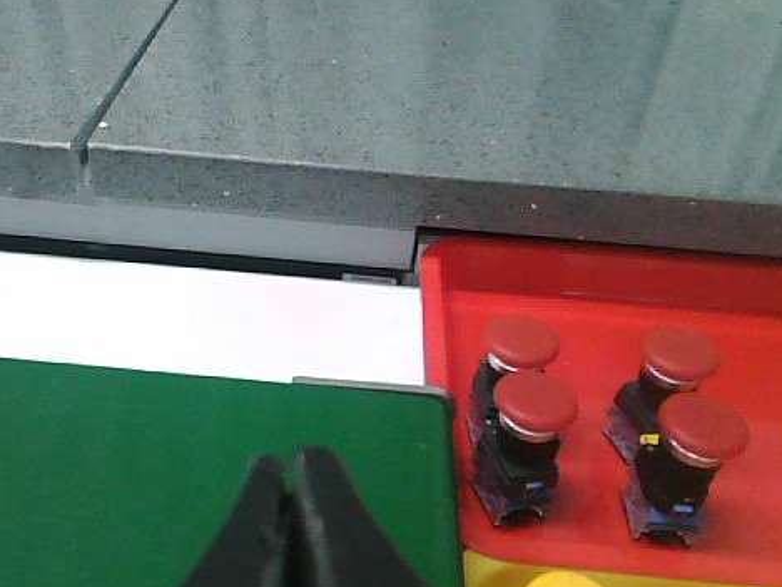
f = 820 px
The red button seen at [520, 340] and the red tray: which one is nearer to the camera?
the red button
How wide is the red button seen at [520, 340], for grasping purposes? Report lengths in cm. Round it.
4 cm
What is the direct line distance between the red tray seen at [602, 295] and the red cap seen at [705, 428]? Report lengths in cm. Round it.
20 cm
